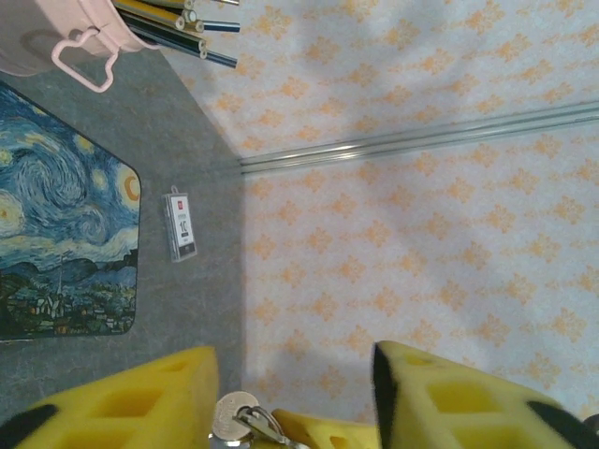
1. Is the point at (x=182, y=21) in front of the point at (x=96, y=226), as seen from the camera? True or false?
True
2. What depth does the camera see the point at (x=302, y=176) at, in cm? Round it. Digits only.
86
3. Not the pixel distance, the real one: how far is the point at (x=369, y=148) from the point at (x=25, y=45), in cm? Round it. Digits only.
67
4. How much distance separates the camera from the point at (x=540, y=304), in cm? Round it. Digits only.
67
